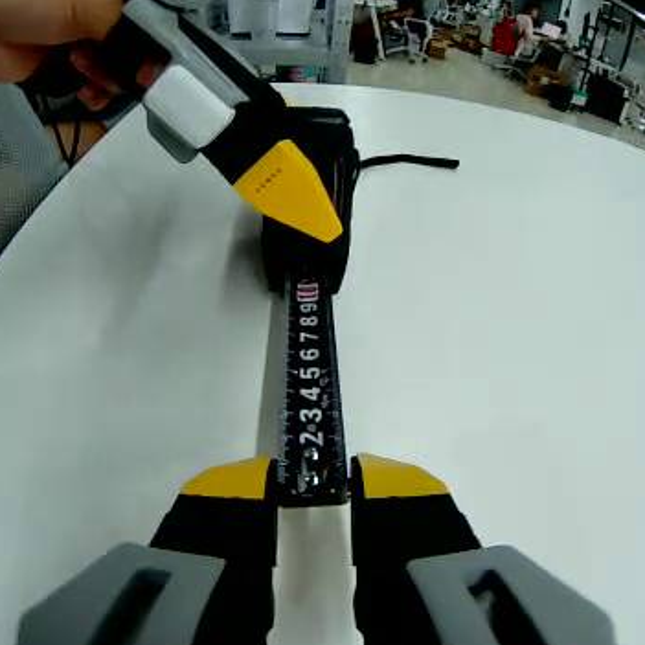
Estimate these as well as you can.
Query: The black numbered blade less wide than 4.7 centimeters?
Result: Yes
